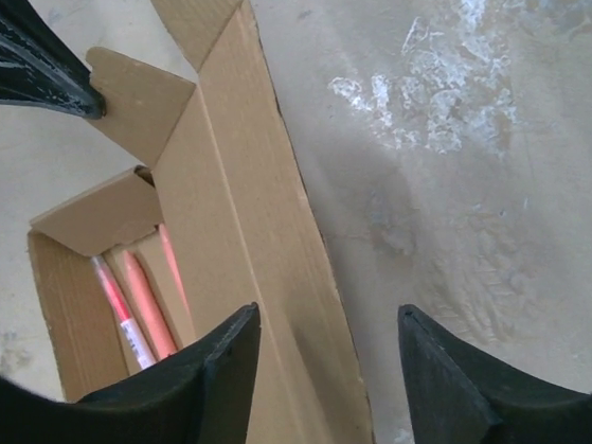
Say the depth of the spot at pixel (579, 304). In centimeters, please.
22.4
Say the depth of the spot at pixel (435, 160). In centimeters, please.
26.1
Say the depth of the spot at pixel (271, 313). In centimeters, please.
16.2
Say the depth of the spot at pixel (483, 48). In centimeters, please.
25.5
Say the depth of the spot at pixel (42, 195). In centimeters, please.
38.7
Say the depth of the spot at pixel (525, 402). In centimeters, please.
6.0
